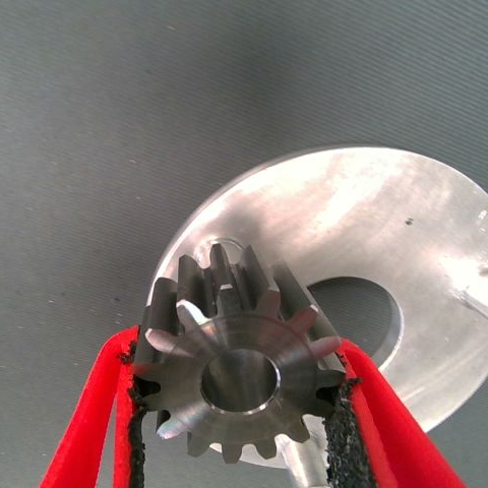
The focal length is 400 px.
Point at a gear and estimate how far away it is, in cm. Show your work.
Location: (233, 365)
Endpoints: (143, 334), (341, 379)
Size in pixels = √((341 - 143)² + (379 - 334)²) = 203 px
True size ≈ 4.1 cm
Depth = focal length × true size / size in pixels = 400 × 4.1 / 203 = 8.1 cm
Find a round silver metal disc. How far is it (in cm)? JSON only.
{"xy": [391, 218], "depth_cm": 12.8}
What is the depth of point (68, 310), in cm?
14.1
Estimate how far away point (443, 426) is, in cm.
17.5
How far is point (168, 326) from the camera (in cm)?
7.8
